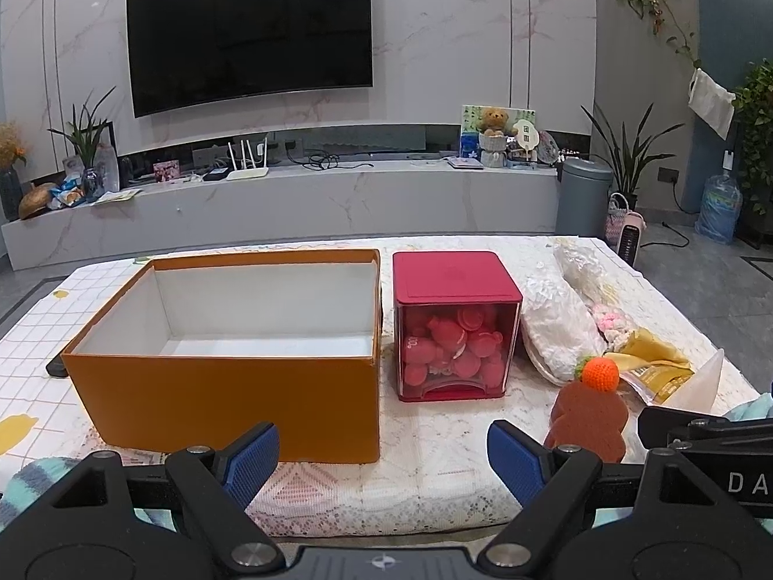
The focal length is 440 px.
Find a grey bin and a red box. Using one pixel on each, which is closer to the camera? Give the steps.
Grey bin: at (586, 182), depth: about 163.6 cm
Red box: at (457, 302), depth: about 37.5 cm
Compare the depths: 37.5 < 163.6
Closer to the camera: red box
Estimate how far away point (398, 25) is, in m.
1.64
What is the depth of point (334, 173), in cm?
179.4
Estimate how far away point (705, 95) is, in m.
1.69
